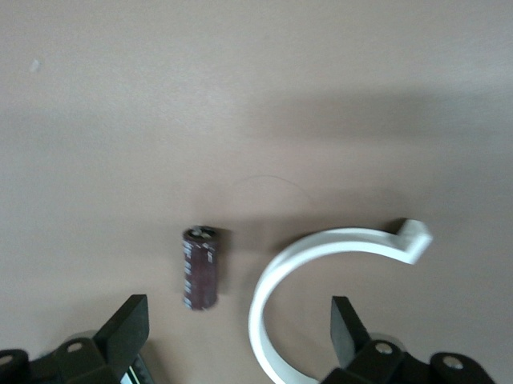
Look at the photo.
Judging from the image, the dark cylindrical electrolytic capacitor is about 2.6 inches long.
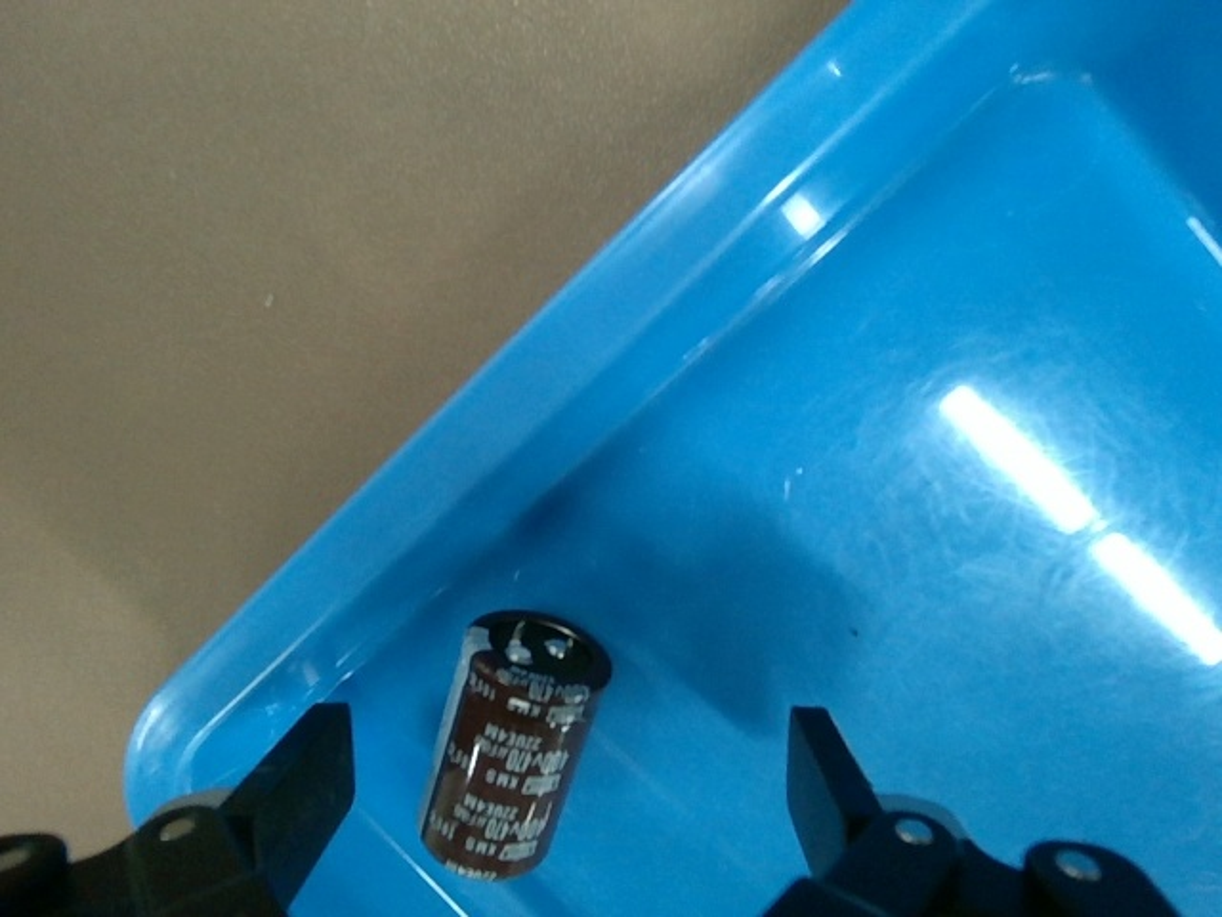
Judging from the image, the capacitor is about 2.1 inches long.
